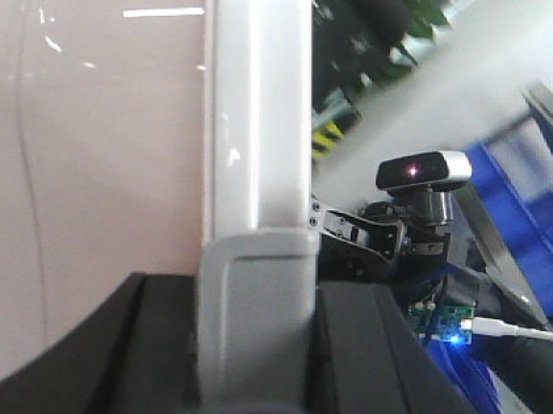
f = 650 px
> distance from camera to the surface at (188, 117) in cm? Leave out the unit.
13.3
> Please compare the grey latch seen at (256, 372) and the surface at (11, 163) and say which is nearer to the camera.
grey latch seen at (256, 372)
> What is the depth value of the surface at (216, 325) in cm? Leave out the unit.
9.5
> How far is the surface at (80, 330) from me, looking through this camera in cm? Leave out the unit.
9.1
> Depth estimate for the surface at (231, 129), please. (in cm) Leave out the unit.
9.9
> Tell me the distance from the viewpoint to the surface at (244, 71). (in cm) Leave out the unit.
10.2
